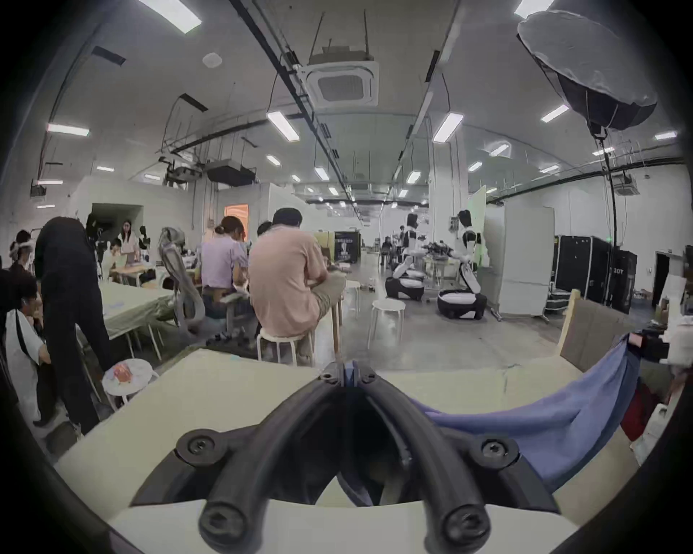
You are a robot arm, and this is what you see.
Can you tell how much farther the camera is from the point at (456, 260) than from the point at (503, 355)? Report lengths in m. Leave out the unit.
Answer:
1.22
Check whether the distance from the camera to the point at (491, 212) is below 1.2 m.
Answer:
no
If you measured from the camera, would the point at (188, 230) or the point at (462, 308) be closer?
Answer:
point at (462, 308)
